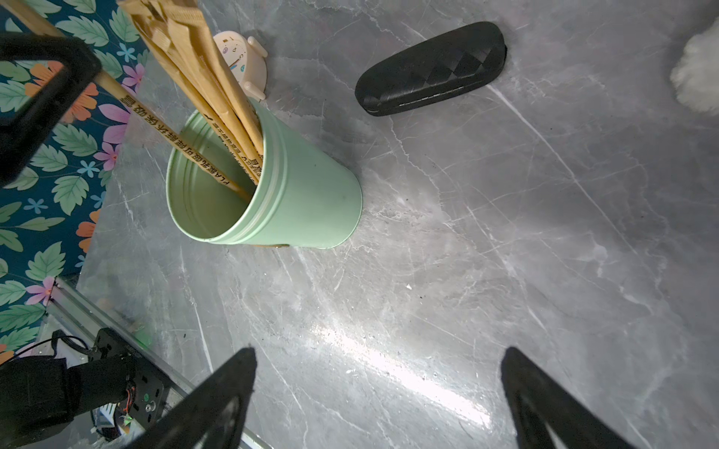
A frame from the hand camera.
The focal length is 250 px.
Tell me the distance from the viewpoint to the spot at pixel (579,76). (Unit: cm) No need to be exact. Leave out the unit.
25
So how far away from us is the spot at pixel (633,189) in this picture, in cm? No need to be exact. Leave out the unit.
22
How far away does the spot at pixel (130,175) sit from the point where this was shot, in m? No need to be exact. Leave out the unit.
0.50
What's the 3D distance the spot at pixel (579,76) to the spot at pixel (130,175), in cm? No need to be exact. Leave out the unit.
73
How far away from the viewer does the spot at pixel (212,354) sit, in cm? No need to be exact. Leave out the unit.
36
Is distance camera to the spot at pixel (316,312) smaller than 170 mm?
no
